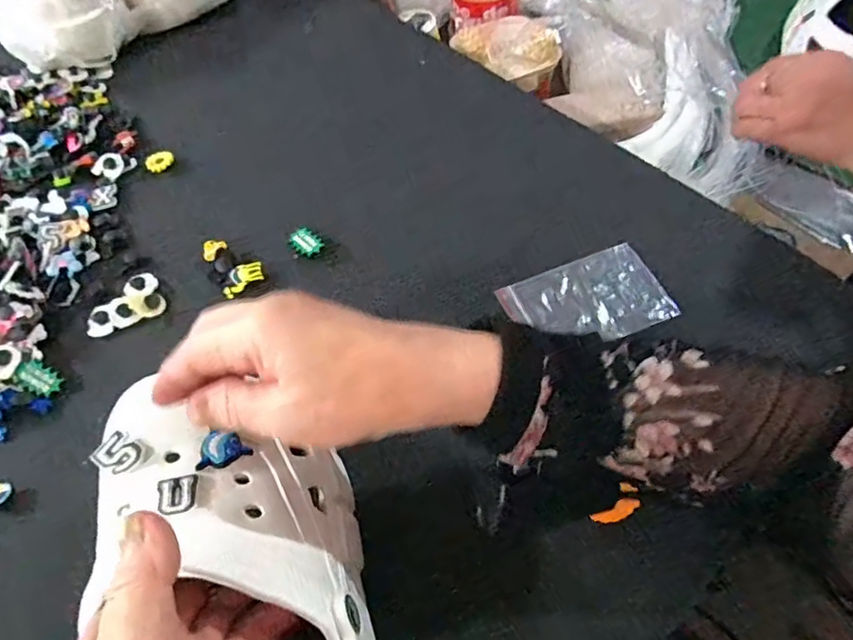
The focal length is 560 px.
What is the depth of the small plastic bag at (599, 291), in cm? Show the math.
Edge pixels: (512, 319), (649, 269)
Real size ≈ 10.5 cm
Size in the image = sqrt((649 - 512)^2 + (319 - 269)^2) = 146 px
Depth = focal length * real size / size in the image = 560 * 10.5 / 146 = 40.3 cm
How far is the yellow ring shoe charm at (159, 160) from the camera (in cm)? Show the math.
Edge pixels: (144, 162), (175, 162)
Real size ≈ 2.8 cm
Size in the image = 175 - 144 = 31 px
Depth = focal length * real size / size in the image = 560 * 2.8 / 31 = 50.6 cm
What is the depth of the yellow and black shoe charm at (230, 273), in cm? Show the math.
Edge pixels: (210, 239), (241, 294)
Real size ≈ 4.9 cm
Size in the image = sqrt((241 - 210)^2 + (294 - 239)^2) = 63 px
Depth = focal length * real size / size in the image = 560 * 4.9 / 63 = 43.6 cm
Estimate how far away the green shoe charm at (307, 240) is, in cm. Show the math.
Edge pixels: (296, 229), (317, 256)
Real size ≈ 2.7 cm
Size in the image = sqrt((317 - 296)^2 + (256 - 229)^2) = 34 px
Depth = focal length * real size / size in the image = 560 * 2.7 / 34 = 44.5 cm
